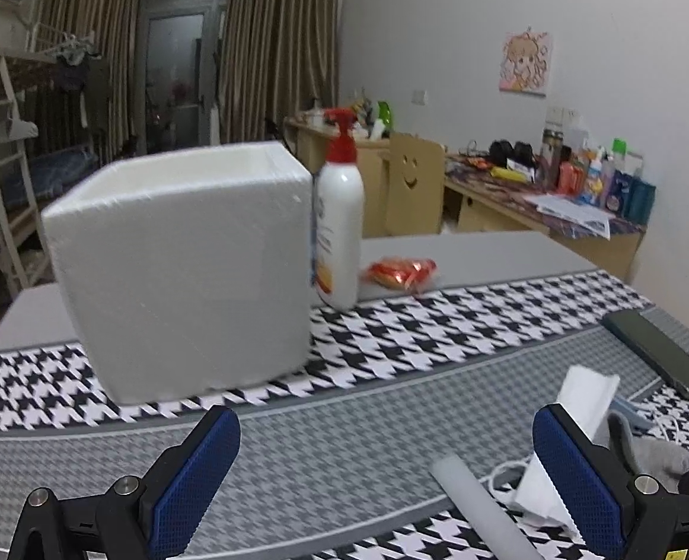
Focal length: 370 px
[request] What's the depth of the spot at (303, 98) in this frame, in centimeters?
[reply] Maybe 346 cm.
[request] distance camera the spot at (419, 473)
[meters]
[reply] The spot at (419, 473) sits about 0.21 m away.
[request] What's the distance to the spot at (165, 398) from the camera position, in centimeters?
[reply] The camera is 26 cm from the spot at (165, 398).
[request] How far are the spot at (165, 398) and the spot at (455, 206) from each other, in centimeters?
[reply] It's about 114 cm.
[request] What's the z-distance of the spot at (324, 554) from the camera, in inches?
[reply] The camera is 6 in from the spot at (324, 554).
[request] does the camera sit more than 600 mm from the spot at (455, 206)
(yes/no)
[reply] yes
